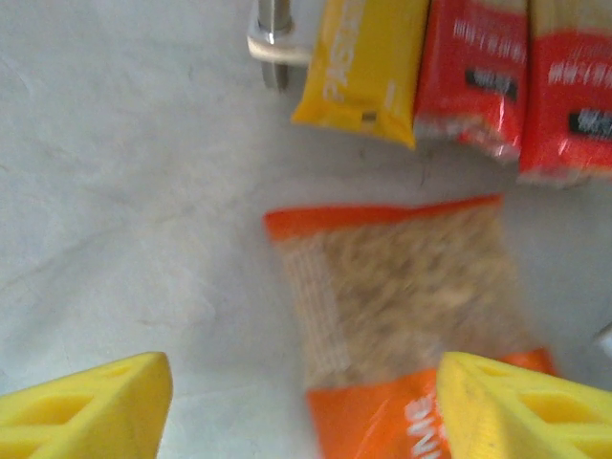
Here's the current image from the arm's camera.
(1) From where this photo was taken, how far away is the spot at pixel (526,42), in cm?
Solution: 27.4 centimetres
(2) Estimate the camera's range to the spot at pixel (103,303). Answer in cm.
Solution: 28.1 centimetres
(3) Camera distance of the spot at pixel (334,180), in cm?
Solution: 32.5 centimetres
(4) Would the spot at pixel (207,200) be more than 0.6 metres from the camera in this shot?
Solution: no
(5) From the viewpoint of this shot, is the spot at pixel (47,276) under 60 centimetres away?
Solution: yes
